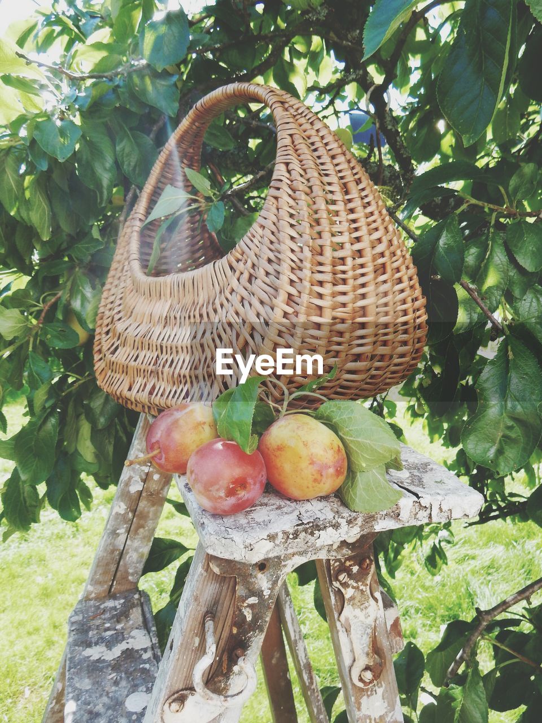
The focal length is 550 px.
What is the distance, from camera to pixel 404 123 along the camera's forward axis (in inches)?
48.4

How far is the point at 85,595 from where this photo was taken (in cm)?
99

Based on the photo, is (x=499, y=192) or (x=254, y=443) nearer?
(x=254, y=443)

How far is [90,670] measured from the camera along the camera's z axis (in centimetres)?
82

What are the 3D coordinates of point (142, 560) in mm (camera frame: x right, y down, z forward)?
(-239, 370, 1020)

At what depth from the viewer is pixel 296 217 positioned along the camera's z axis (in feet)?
1.65

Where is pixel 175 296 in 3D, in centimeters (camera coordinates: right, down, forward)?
(-11, -7, 62)

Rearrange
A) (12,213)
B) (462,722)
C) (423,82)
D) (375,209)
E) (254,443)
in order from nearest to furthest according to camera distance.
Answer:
(254,443), (375,209), (462,722), (12,213), (423,82)

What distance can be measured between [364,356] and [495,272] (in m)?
0.25

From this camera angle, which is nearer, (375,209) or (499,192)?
(375,209)

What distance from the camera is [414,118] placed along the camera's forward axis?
3.90 ft

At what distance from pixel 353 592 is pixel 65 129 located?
28.7 inches

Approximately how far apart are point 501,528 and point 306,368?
202cm

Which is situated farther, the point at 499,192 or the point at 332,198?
the point at 499,192

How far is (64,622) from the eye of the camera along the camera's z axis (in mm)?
1854

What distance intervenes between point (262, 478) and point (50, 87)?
748 mm

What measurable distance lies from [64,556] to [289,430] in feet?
6.76

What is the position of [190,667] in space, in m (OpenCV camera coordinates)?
(-0.08, 0.29, 0.52)

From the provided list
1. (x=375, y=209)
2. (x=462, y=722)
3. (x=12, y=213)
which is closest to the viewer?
(x=375, y=209)

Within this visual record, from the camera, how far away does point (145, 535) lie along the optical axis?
1009 mm

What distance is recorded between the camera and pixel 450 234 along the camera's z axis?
640mm

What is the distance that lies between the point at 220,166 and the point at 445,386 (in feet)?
2.22

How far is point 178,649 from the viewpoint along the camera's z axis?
1.74 feet
